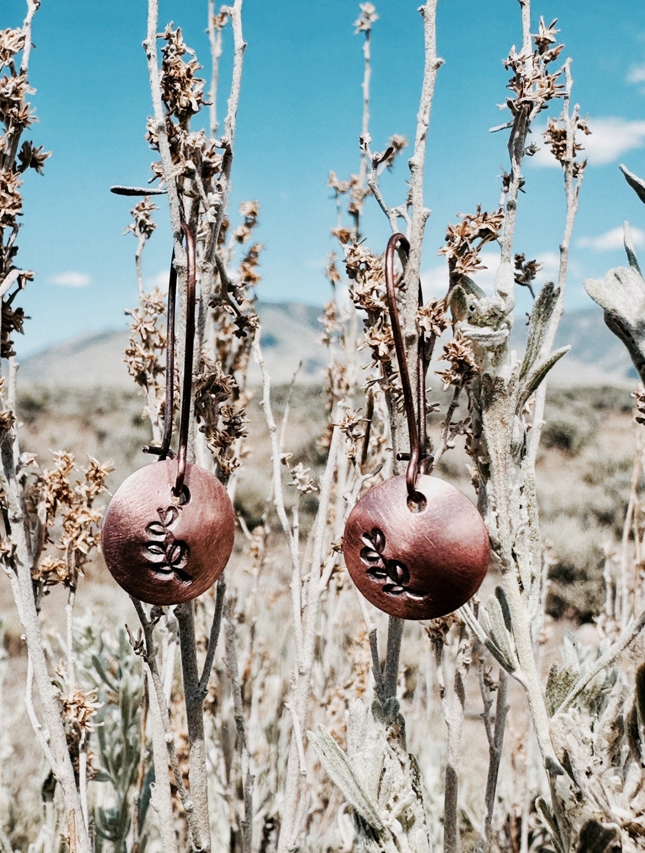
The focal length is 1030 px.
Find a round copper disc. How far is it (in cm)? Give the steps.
Location: (167, 533)
Edges: (142, 599), (196, 465)
Apparent size = √((196 − 142)² + (599 − 465)²) = 144 px
Actual size ≈ 2.0 cm
Depth = focal length × actual size / apparent size = 1030 × 2.0 / 144 = 14.3 cm
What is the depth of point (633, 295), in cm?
13.1
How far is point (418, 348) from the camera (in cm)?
14.7
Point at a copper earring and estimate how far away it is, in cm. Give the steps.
Location: (415, 517)
Edges: (398, 234), (421, 616)
Apparent size = √((421 − 398)² + (616 − 234)²) = 383 px
Actual size ≈ 5.1 cm
Depth = focal length × actual size / apparent size = 1030 × 5.1 / 383 = 13.7 cm
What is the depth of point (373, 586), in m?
0.14
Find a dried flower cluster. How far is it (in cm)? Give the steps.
Location: (66, 518)
Edges: (45, 592), (72, 455)
Apparent size = √((72 − 45)² + (592 − 455)²) = 140 px
Actual size ≈ 2.4 cm
Depth = focal length × actual size / apparent size = 1030 × 2.4 / 140 = 17.7 cm
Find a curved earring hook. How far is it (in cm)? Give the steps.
Location: (403, 372)
Edges: (395, 234), (421, 500)
Apparent size = √((421 − 395)² + (500 − 234)²) = 267 px
Actual size ≈ 3.6 cm
Depth = focal length × actual size / apparent size = 1030 × 3.6 / 267 = 13.9 cm
